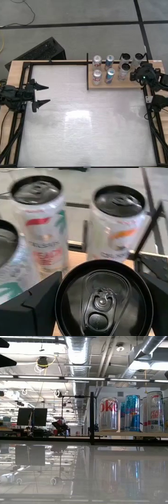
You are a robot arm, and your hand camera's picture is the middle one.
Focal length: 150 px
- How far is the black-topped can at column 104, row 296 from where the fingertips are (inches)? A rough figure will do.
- Close to 1 inch.
